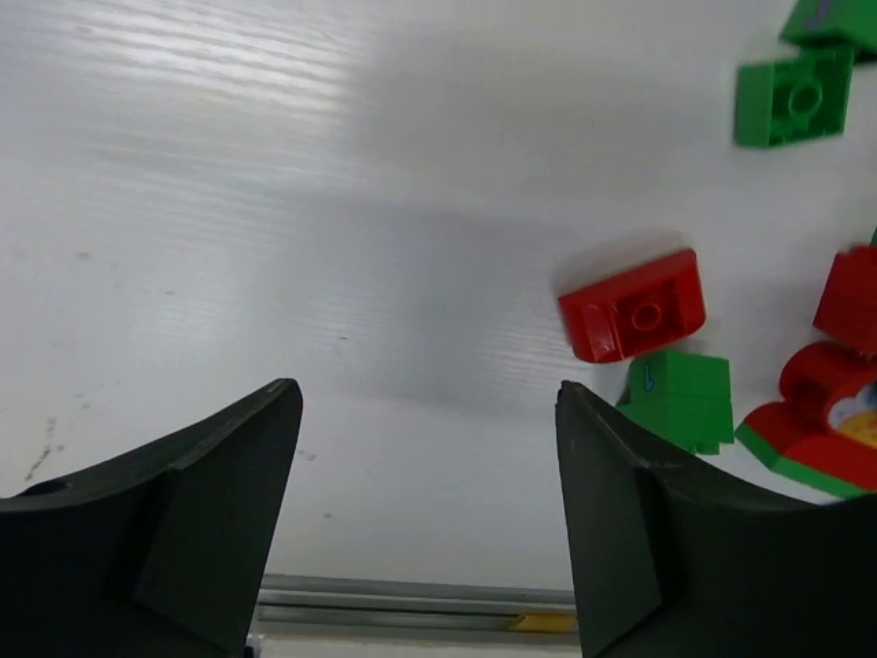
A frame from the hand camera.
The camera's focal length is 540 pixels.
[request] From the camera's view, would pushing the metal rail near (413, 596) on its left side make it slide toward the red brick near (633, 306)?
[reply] yes
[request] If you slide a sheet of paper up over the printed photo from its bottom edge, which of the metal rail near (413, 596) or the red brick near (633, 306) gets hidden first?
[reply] the metal rail
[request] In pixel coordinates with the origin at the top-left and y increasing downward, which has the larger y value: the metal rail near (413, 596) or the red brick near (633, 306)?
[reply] the metal rail
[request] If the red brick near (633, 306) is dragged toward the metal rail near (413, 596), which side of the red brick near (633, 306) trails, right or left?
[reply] right
